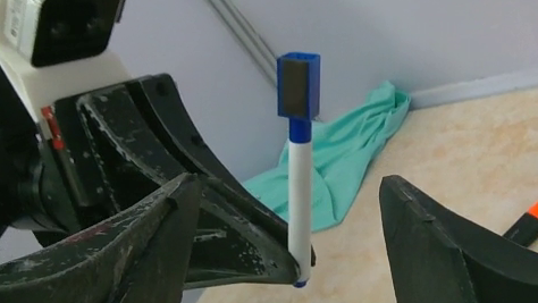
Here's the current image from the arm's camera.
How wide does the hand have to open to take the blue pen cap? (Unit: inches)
0.6
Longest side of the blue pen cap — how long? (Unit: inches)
0.9
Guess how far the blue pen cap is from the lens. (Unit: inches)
6.1
